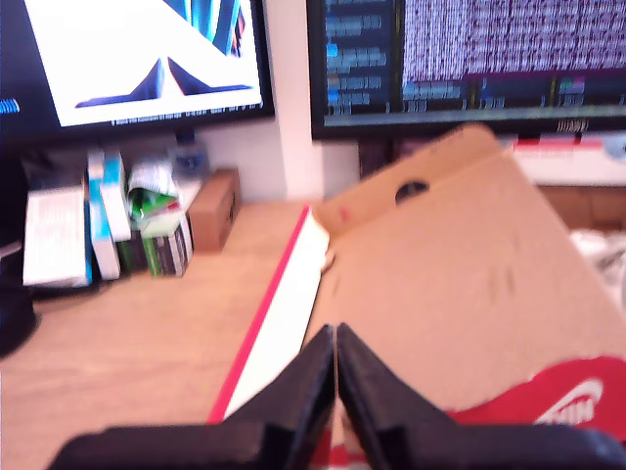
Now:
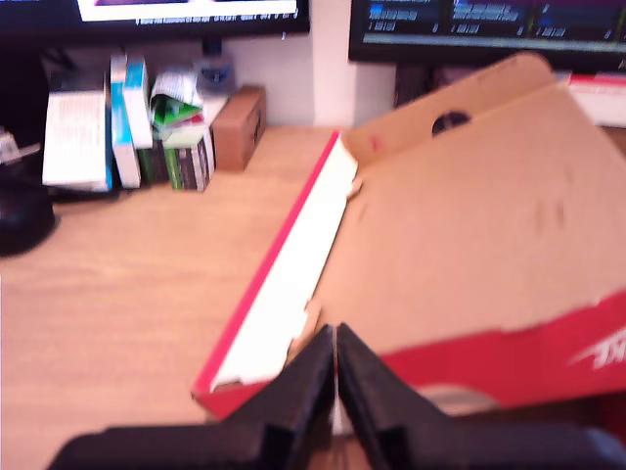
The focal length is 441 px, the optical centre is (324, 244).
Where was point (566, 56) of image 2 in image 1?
[509, 124]
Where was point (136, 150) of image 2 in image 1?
[115, 242]
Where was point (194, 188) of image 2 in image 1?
[172, 273]
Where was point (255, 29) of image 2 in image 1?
[225, 119]
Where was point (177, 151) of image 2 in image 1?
[155, 239]
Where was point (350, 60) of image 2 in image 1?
[314, 141]
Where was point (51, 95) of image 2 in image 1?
[30, 195]
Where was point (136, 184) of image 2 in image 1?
[116, 275]
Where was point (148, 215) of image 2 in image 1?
[128, 305]
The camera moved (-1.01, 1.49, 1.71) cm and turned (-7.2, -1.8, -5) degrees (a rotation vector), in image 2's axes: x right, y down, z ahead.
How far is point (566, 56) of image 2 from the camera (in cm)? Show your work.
Match in image 1: (509, 124)
Lens distortion: small
Without the rotation = (509, 124) rotated by (7.2, 1.8, 5) degrees = (547, 78)
Parallax in y = 78 - 56 = 22 px
Pixels from centre = 78 - 244 = -166 px
Depth = (focal length × move down - pixels from centre × move ahead) / parallax = (441 × 1.49 - (-166) × 1.71) / 22 = (657.09 - (-283.86)) / 22 = 940.95 / 22 = 42.8 cm
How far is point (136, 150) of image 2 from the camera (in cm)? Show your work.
Match in image 1: (115, 242)
Lens distortion: small
Without the rotation = (115, 242) rotated by (7.2, 1.8, 5) degrees = (133, 169)
Parallax in y = 169 - 150 = 19 px
Pixels from centre = 169 - 244 = -75 px
Depth = (focal length × move down - pixels from centre × move ahead) / parallax = (441 × 1.49 - (-75) × 1.71) / 19 = (657.09 - (-128.25)) / 19 = 785.34 / 19 = 41.3 cm
